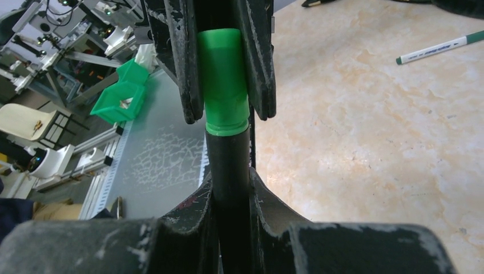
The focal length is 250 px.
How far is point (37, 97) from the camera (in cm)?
366.3
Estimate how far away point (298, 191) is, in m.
0.41
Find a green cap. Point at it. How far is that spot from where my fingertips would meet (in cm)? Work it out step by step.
Where the fingertips would meet: at (235, 172), depth ≈ 14.9 cm
Green cap: at (221, 57), depth ≈ 7.7 cm
Forward = object depth − fingertip depth = 7.7 − 14.9 = -7.2 cm
Right of the fingertips ≈ -0.3 cm
Down from the fingertips ≈ -4.6 cm
Total distance = √(forward² + right² + down²) = √((-7.2)² + (-0.3)² + (-4.6)²) = 8.5 cm
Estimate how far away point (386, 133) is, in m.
0.38
